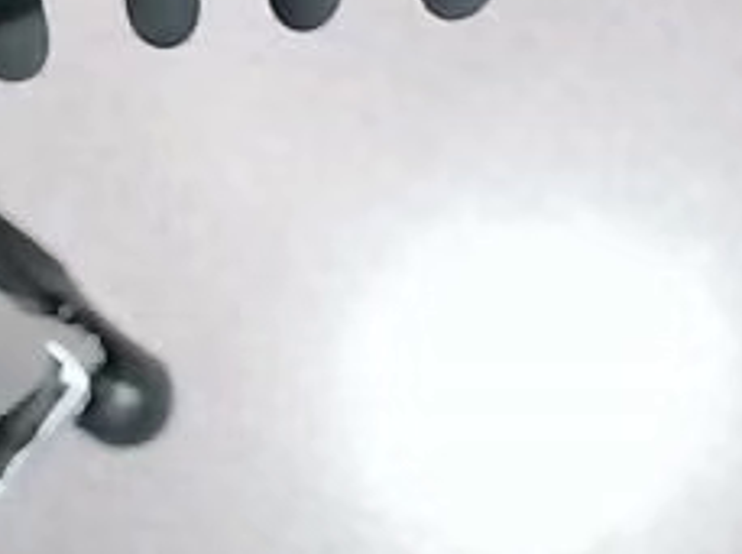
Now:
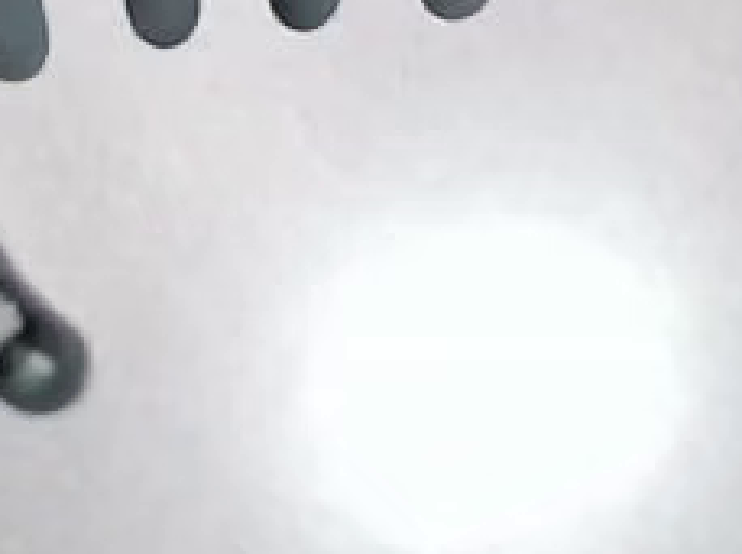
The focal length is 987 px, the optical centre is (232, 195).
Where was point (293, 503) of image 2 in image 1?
[391, 519]
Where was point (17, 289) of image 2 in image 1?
[96, 321]
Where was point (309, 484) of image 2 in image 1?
[406, 497]
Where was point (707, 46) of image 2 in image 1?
out of view
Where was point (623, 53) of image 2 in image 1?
[685, 32]
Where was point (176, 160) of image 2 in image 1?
[242, 178]
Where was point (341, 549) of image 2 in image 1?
out of view
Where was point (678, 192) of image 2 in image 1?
out of view
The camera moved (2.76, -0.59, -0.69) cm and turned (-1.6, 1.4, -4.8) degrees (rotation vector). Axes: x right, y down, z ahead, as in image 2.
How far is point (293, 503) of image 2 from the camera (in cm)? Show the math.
Same point in image 1: (391, 519)
Lens distortion: small
Corrected for the turn = (391, 519) rotated by (1.6, -1.4, 4.8) degrees = (339, 499)
Shift in x = 339 - 293 = 46 px
Pixels from centre = 339 - 232 = 107 px
Depth = (focal length * move right - pixels from centre * move ahead) / shift = (987 * 2.76 - 107 * (-0.69)) / 46 = (2724.12 - (-73.83)) / 46 = 2797.95 / 46 = 60.8 cm
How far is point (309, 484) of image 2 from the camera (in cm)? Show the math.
Same point in image 1: (406, 497)
Lens distortion: small
Corrected for the turn = (406, 497) rotated by (1.6, -1.4, 4.8) degrees = (356, 478)
Shift in x = 356 - 309 = 47 px
Pixels from centre = 356 - 232 = 124 px
Depth = (focal length * move right - pixels from centre * move ahead) / shift = (987 * 2.76 - 124 * (-0.69)) / 47 = (2724.12 - (-85.56)) / 47 = 2809.68 / 47 = 59.8 cm
